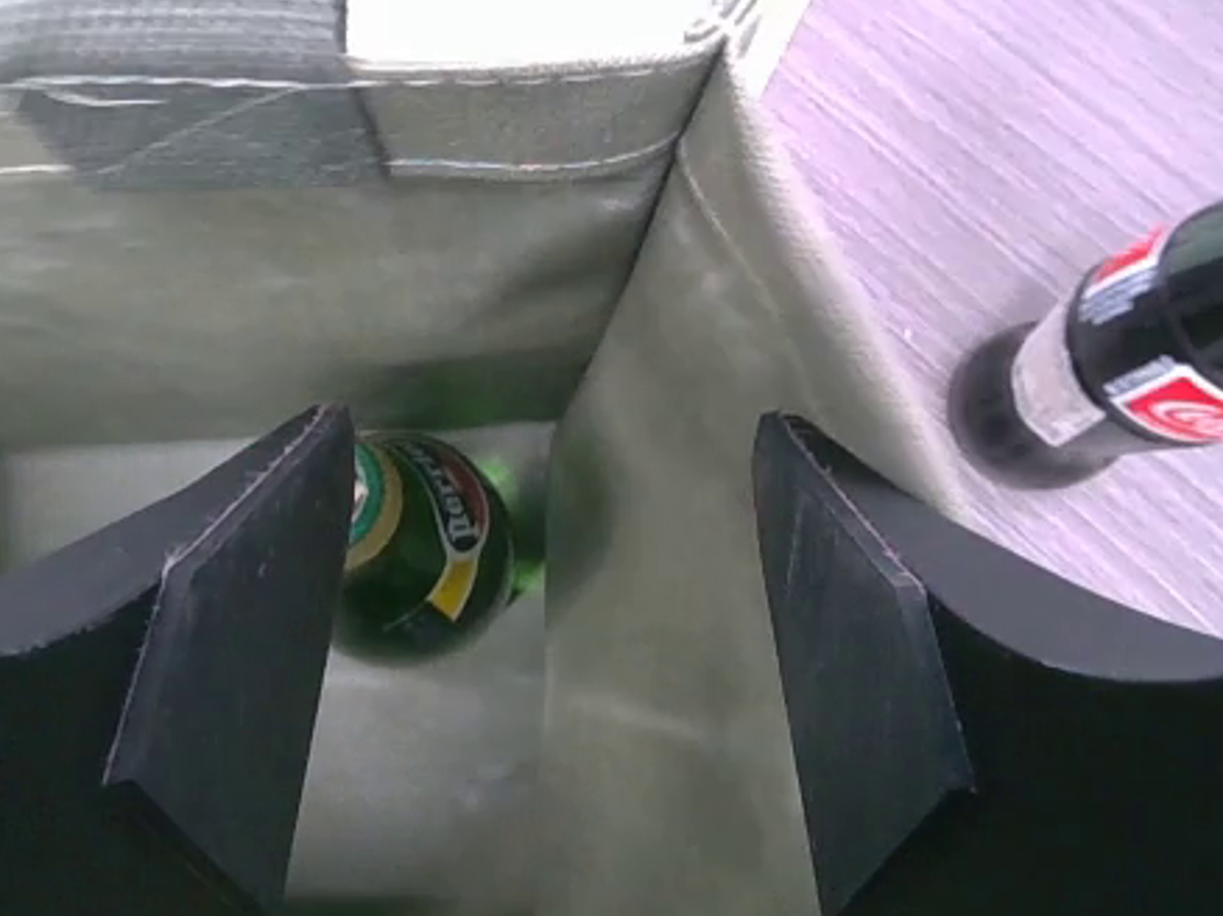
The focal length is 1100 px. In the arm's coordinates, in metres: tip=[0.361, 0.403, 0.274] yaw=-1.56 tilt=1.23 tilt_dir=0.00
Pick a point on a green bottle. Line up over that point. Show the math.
Green bottle: at (434, 559)
Where the gripper would land: (543, 607)
Offset right in the picture ≈ -0.027 m
Offset up in the picture ≈ -0.001 m
Picture right, in the arm's axes = (cos(yaw), sin(yaw)) = (cos(-1.56), sin(-1.56)) = (0.011, -1.000)
Picture up, in the arm's axes = (-sin(yaw), cos(yaw)) = (1.000, 0.011)
Move = offset right × picture right + offset up × picture up = -0.027 × (0.011, -1.000) + (-0.001) × (1.000, 0.011) = (-0.001, 0.027) m
Target = tip + move = (0.361, 0.403) + (-0.001, 0.027) = (0.360, 0.430) m
Distance to move = √((-0.001)² + 0.027²) = 0.027 m
Lined up to begin with (within 0.02 m)? 0.027 ≥ 0.02, so no
